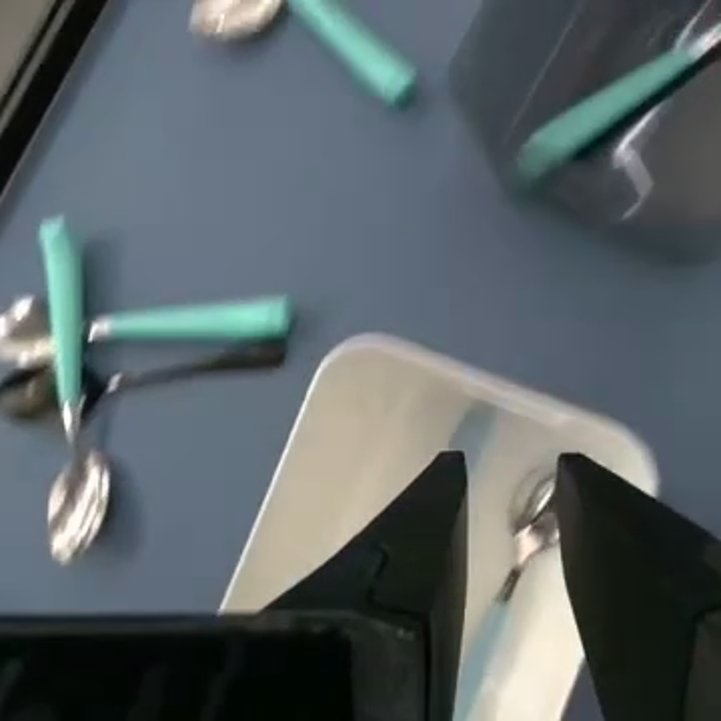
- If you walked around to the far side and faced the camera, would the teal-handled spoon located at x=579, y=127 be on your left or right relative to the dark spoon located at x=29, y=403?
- Left
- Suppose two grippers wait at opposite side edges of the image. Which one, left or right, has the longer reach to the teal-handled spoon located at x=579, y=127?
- Left
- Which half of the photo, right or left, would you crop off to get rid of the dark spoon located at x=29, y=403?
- Left
